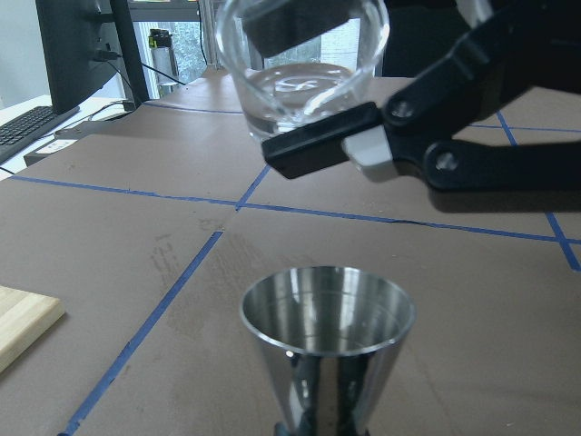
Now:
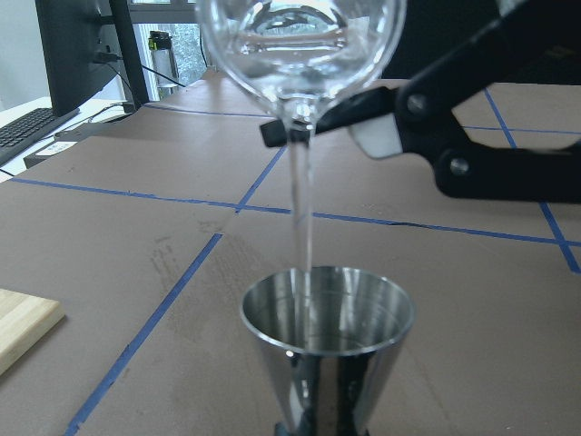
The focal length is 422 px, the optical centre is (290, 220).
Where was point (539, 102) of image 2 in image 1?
[540, 100]
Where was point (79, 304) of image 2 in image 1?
[79, 302]
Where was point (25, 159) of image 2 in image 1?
[26, 157]
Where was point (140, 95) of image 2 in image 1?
[140, 93]
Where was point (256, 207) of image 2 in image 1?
[256, 205]
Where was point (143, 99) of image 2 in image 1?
[143, 97]
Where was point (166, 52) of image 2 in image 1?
[166, 50]
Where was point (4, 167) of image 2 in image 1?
[4, 165]
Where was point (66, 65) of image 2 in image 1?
[66, 63]
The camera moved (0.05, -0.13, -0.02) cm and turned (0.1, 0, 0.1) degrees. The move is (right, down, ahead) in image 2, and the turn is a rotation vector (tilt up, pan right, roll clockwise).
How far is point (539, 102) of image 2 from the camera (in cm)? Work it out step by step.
In image 1: (540, 100)
Lens distortion: small
Corrected for the turn = (540, 100) rotated by (-0.1, 0, -0.1) degrees = (540, 100)
Shift in y = 100 − 102 = -2 px, too small to triangulate
Estimated depth ≈ 96.8 cm
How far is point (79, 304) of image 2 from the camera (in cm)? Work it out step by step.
In image 1: (79, 302)
Lens distortion: small
Corrected for the turn = (79, 302) rotated by (-0.1, 0, -0.1) degrees = (79, 303)
Shift in y = 303 − 304 = -1 px, too small to triangulate
Estimated depth ≈ 41.7 cm
